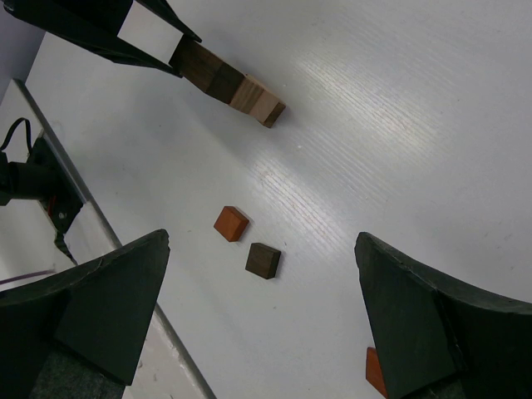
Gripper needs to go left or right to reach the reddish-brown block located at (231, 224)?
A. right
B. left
B.
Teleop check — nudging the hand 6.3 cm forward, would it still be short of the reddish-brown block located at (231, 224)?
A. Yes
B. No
A.
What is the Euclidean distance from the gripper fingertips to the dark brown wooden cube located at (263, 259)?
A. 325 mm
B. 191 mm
B.
